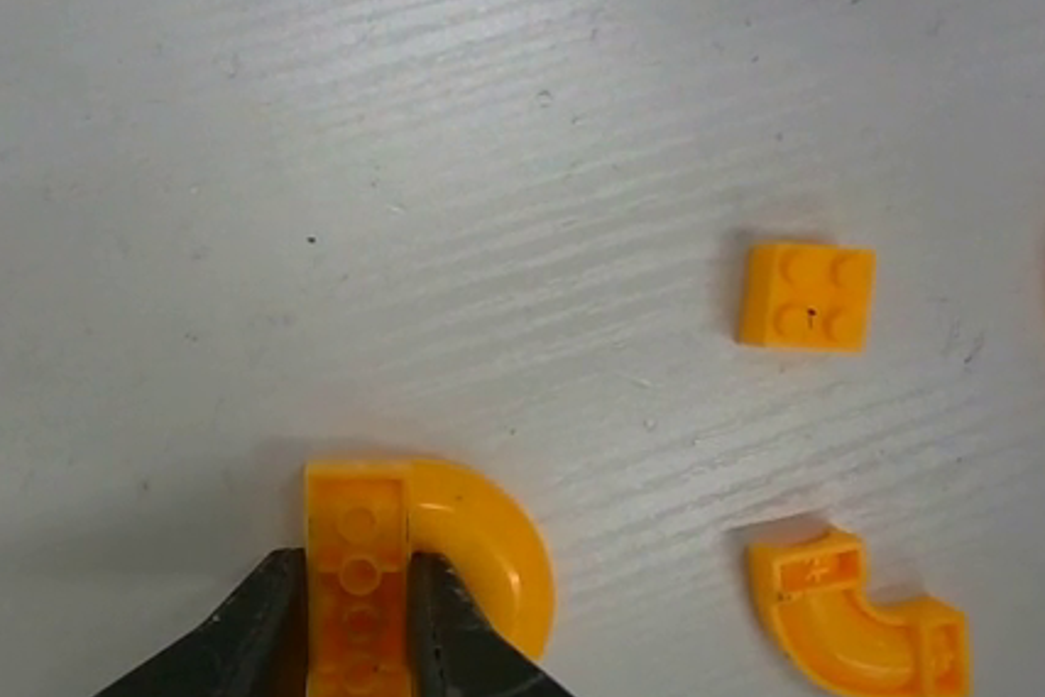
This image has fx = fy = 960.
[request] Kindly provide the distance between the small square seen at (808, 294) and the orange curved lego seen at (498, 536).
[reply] 5.9 cm
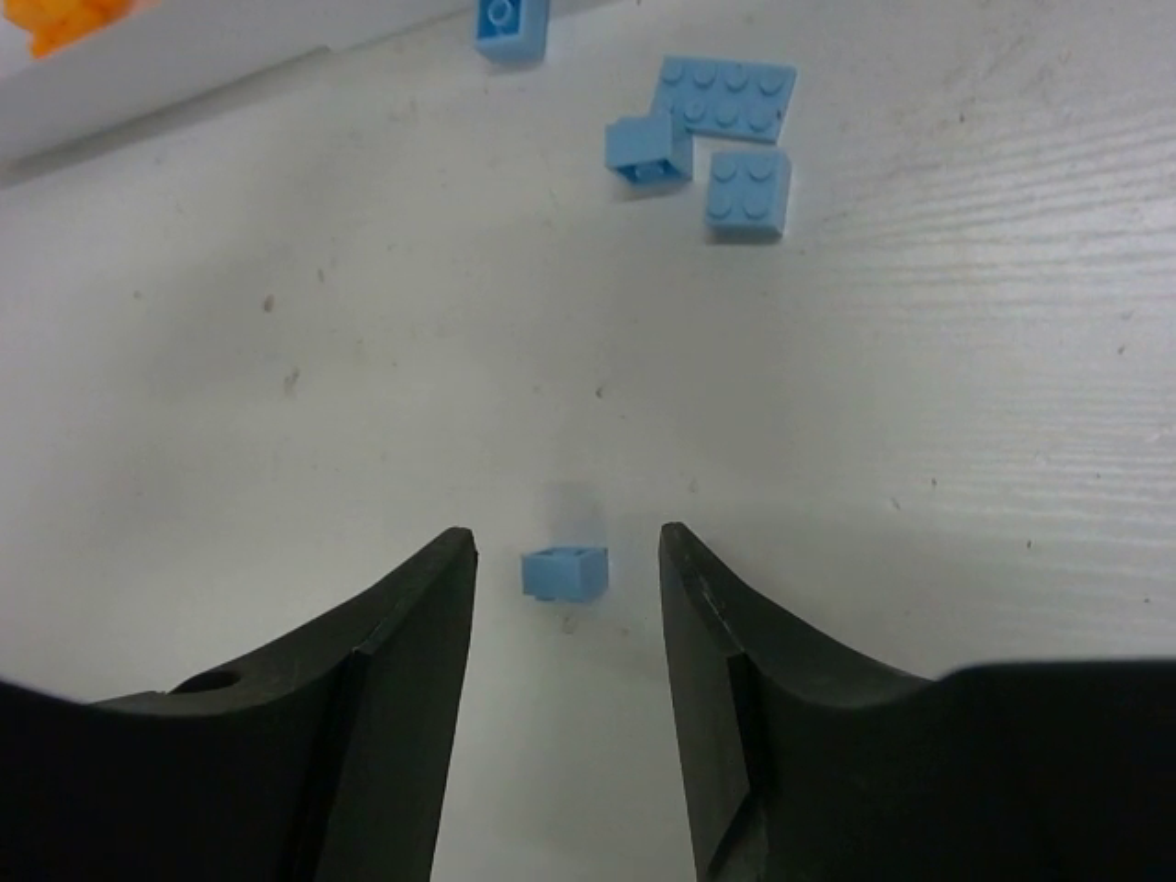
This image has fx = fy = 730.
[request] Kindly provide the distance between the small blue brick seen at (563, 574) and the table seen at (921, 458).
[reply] 8.3 cm
